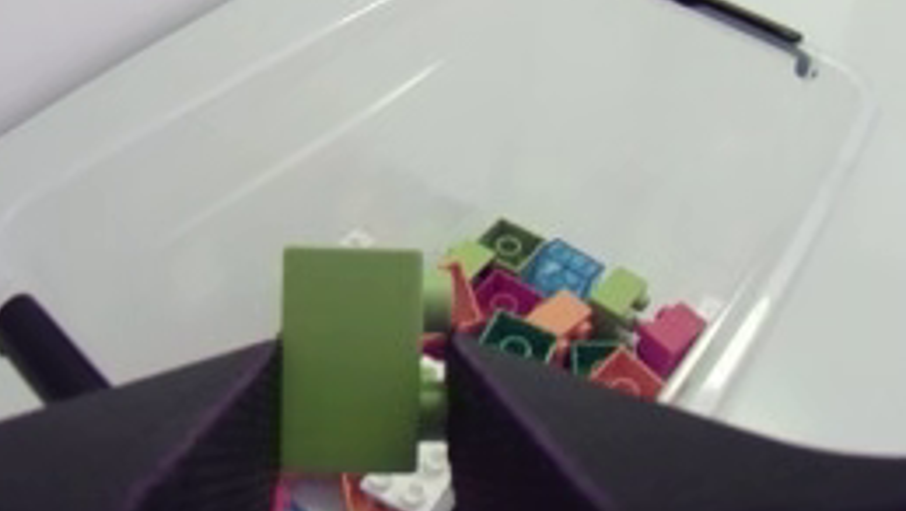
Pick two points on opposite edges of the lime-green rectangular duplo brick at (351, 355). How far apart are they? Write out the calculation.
Physical size ≈ 2.8 cm
Opposite edges: (351, 250), (351, 470)
Apparent size = 470 - 250 = 220 px
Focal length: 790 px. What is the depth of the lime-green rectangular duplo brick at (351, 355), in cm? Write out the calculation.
Depth = focal length * physical size / apparent size = 790 * 2.8 / 220 = 10.1 cm
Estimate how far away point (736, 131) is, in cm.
31.6
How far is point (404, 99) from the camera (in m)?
0.33
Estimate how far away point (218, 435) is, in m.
0.07
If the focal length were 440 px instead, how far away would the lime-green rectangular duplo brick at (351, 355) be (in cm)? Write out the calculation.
Depth = focal length * physical size / apparent size = 440 * 2.8 / 220 = 5.6 cm
